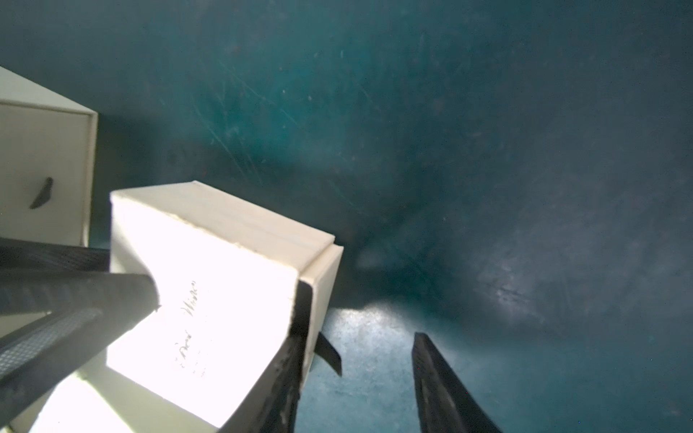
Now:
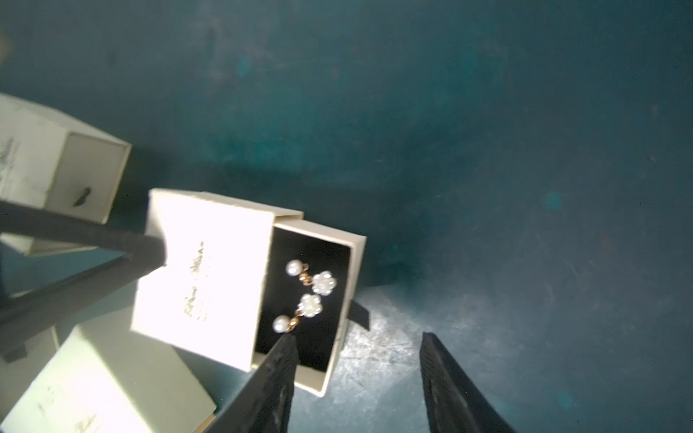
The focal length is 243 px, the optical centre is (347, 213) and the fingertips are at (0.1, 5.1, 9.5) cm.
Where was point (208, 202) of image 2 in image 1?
[199, 231]
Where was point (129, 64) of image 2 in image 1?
out of view
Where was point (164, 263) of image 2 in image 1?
[157, 304]
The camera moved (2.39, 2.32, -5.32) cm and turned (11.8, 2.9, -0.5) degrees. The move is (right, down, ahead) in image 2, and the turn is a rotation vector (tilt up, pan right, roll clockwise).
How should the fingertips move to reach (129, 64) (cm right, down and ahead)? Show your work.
In image 1: out of view, so can't triangulate
Estimated depth ≈ 18.7 cm
Right of the camera ≈ -16.9 cm
Down from the camera ≈ -10.8 cm
Offset = (right, down, depth) − fingertips = (-16.9, -10.8, 18.7) − (0.1, 5.1, 9.5) = (-17.0, -15.9, 9.2) cm
Between the fingers? no
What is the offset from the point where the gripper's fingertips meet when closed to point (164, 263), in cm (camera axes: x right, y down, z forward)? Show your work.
In image 1: (157, 304)
Lens distortion: small
Without the rotation = (157, 304) rotated by (-11.8, -2.9, 0.5) degrees = (112, 371)
Shift in y = 371 − 263 = 108 px
Pixels from centre = 371 − 213 = 158 px
Depth = (focal length × move down − pixels from centre × move ahead) ÷ shift = (243 × 2.32 − 158 × (-5.32)) ÷ 108 = (563.76 − (-840.56)) ÷ 108 = 1404.32 ÷ 108 = 13.0 cm
Right of the camera ≈ -9.8 cm
Down from the camera ≈ 2.5 cm
Offset = (right, down, depth) − fingertips = (-9.8, 2.5, 13.0) − (0.1, 5.1, 9.5) = (-9.9, -2.6, 3.5) cm
Between the fingers? no
